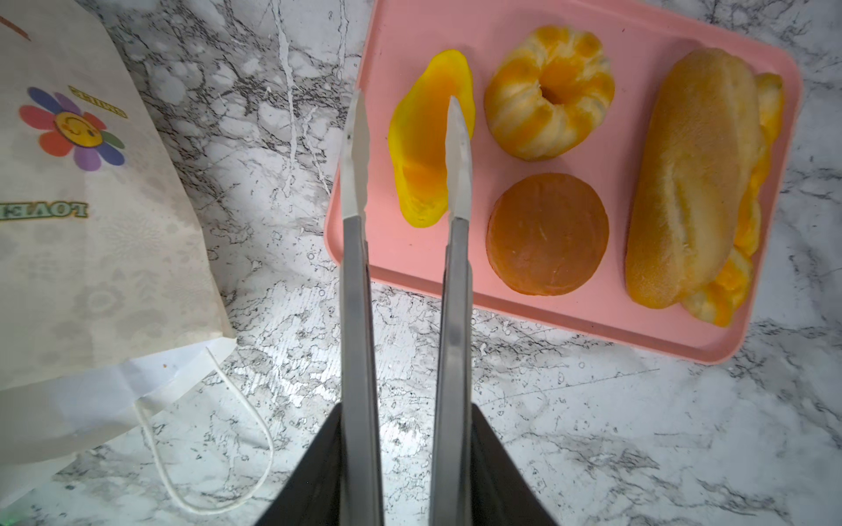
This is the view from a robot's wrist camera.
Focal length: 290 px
Of the right or left border of the picture, which does the pink tray located at [591, 319] sit nearer to? Return JSON.
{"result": "right"}

In Hebrew reading order, which of the round brown bun located at [546, 234] or the long loaf located at [691, 178] would be read first? Return JSON.
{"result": "the long loaf"}

Is the x-value of the long loaf located at [691, 178] larger than that of the round brown bun located at [546, 234] in the image? Return JSON.
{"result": "yes"}

Scanning the photo from top to bottom, do you reach the long loaf located at [691, 178] after the fake bread located at [548, 91]? Return JSON.
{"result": "yes"}

